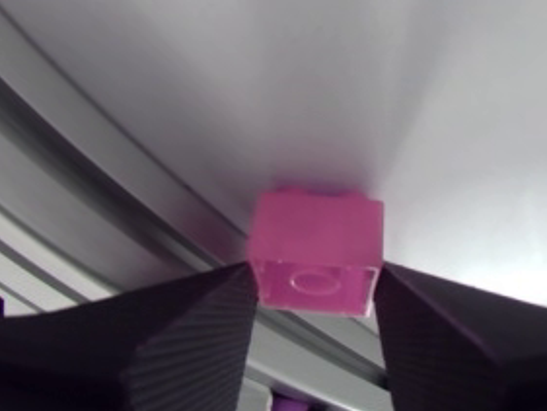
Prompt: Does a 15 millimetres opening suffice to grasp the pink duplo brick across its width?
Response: no

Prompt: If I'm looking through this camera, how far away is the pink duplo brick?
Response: The camera is 96 millimetres from the pink duplo brick.

